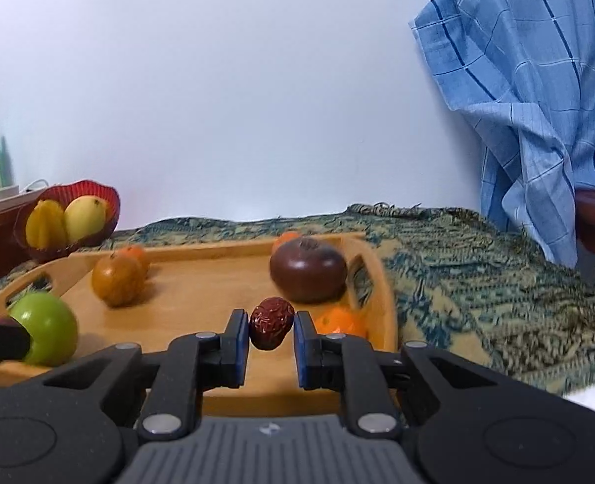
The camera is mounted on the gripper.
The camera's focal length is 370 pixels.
The surface at (x=312, y=400) lies at roughly 18 centimetres from the camera.
The estimated depth of the surface at (x=212, y=267) from the camera is 39 centimetres.
The photo places the surface at (x=57, y=350) at a depth of 21 centimetres.
Comparing the surface at (x=153, y=266) with the surface at (x=405, y=64), the nearer to the camera is the surface at (x=153, y=266).
The camera is separated from the surface at (x=415, y=20) by 62 centimetres.
Measured in 3D, the distance from the surface at (x=153, y=266) to the surface at (x=212, y=267) is 8 centimetres.
